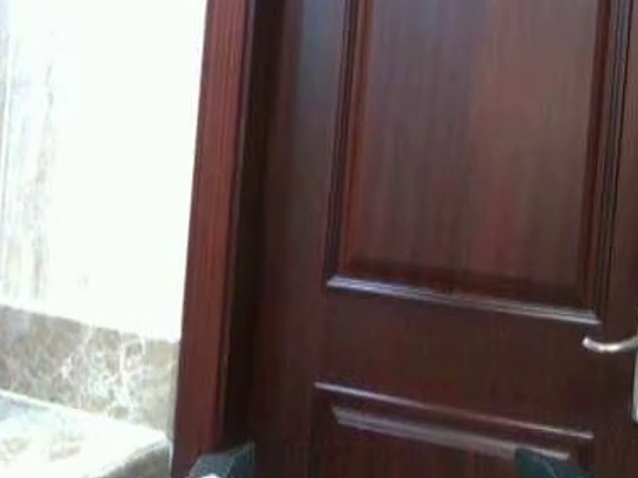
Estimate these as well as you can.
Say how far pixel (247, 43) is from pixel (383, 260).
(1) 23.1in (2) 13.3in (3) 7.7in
2
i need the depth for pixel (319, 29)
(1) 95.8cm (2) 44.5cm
1
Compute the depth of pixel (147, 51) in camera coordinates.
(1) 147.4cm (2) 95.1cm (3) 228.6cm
2
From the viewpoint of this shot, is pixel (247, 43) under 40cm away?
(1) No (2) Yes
1
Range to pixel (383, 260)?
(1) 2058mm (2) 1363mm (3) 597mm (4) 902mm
4
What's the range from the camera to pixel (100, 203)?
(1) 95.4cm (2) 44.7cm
1
